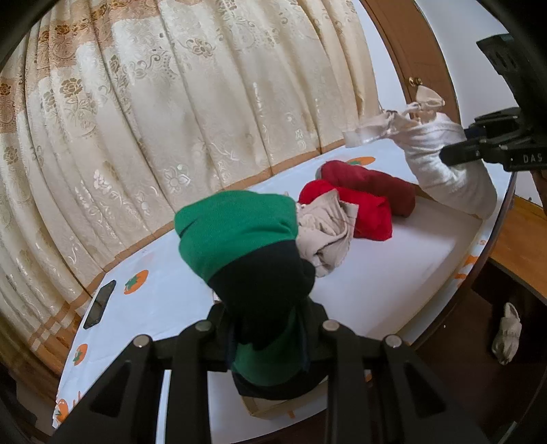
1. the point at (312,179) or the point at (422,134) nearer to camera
the point at (422,134)
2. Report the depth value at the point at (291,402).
108mm
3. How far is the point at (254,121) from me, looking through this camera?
551mm
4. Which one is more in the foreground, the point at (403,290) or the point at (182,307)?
the point at (403,290)
